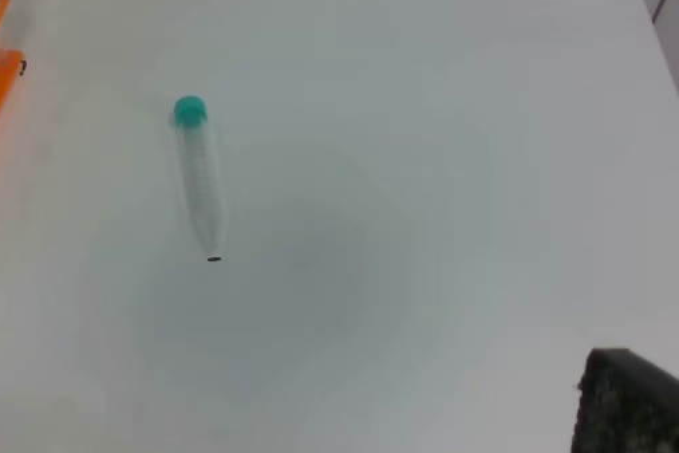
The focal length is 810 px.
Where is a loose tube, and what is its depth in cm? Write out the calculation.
Pixel: (200, 178)
Edges: (182, 181), (218, 175)
Size in the image = sqrt((218 - 182)**2 + (181 - 175)**2) = 36 px
Real size ~ 2.3 cm
Distance from the camera = focal length * real size / size in the image = 810 * 2.3 / 36 = 51.7 cm
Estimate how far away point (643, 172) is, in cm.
53.0
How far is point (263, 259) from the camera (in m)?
0.47
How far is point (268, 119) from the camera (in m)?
0.55
